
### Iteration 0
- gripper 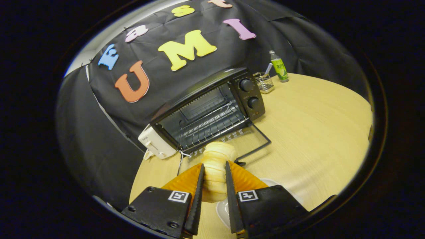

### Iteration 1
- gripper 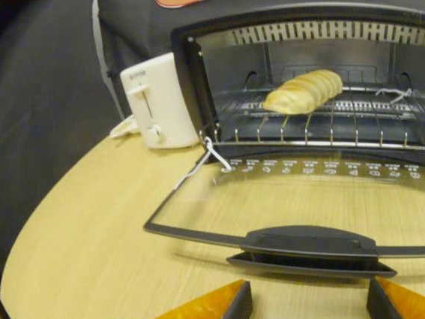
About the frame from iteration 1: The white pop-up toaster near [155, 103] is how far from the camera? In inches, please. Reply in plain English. Roughly 13.2 inches.
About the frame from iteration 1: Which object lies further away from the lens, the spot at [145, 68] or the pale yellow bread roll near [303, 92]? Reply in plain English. It would be the spot at [145, 68].
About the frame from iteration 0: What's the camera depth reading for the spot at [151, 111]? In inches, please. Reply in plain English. It's roughly 25.9 inches from the lens.
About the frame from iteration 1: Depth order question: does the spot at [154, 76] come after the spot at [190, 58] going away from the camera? Yep.
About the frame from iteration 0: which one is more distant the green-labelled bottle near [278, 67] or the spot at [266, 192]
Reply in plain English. The green-labelled bottle near [278, 67] is further away.
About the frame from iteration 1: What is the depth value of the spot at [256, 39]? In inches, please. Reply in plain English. 8.4 inches from the camera.
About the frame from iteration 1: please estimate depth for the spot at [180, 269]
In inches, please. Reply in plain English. It's about 7.0 inches away.
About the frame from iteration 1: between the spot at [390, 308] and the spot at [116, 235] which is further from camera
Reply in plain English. The spot at [116, 235] is farther.
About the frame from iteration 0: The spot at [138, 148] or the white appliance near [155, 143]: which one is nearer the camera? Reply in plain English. Closer: the white appliance near [155, 143]
